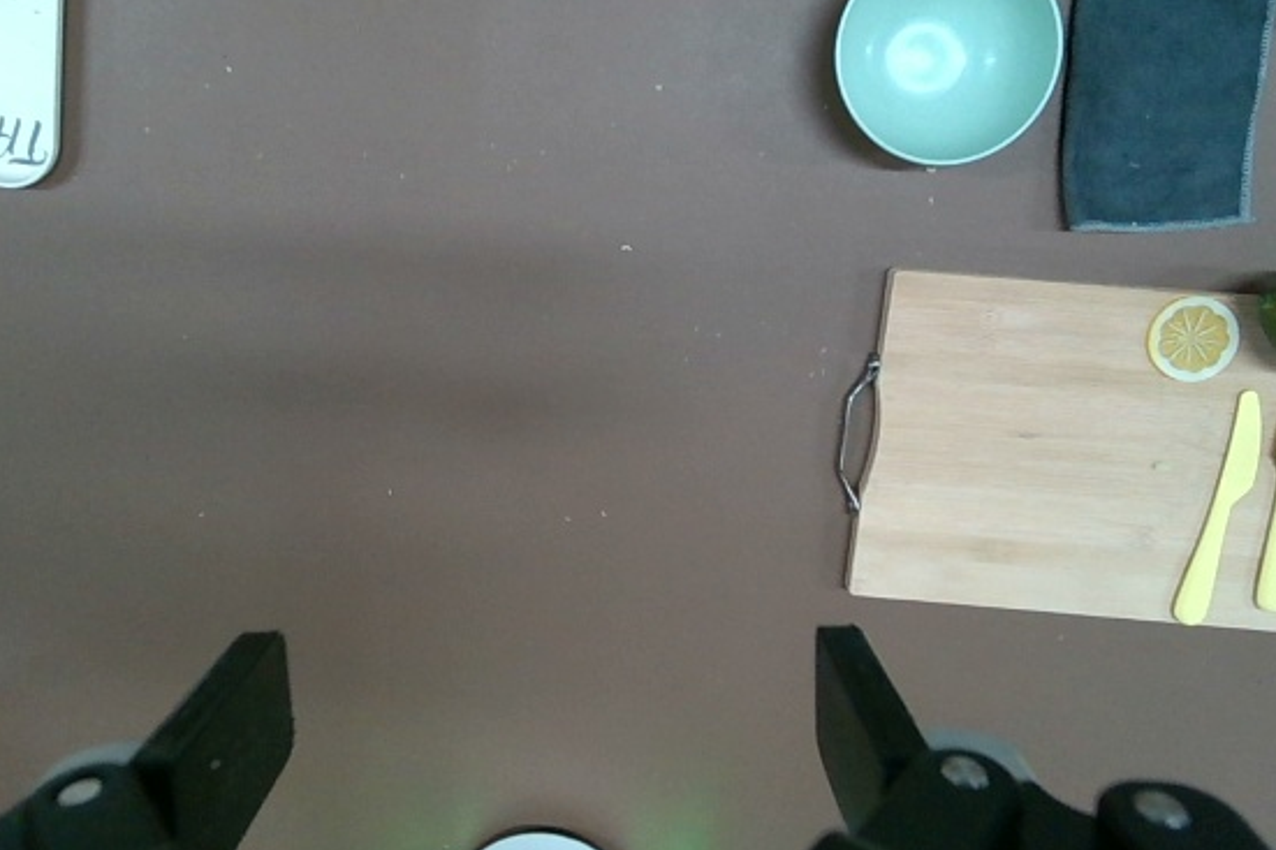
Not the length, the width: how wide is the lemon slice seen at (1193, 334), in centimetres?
5.9 cm.
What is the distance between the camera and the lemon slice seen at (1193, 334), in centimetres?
58.8 cm.
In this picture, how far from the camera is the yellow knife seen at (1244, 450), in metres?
0.603 m.
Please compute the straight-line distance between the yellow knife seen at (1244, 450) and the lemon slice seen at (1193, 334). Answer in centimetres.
9.2 cm.
